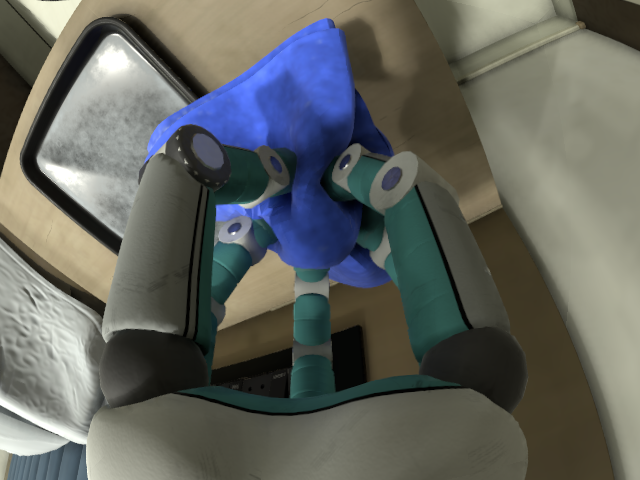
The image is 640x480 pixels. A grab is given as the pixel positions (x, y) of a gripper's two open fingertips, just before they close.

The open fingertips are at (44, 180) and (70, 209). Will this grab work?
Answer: No

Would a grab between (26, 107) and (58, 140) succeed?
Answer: Yes

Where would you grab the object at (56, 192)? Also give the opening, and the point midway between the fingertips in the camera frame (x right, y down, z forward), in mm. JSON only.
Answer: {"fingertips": [[41, 87], [65, 112]], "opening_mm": 35, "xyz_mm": [-227, -119, 187]}

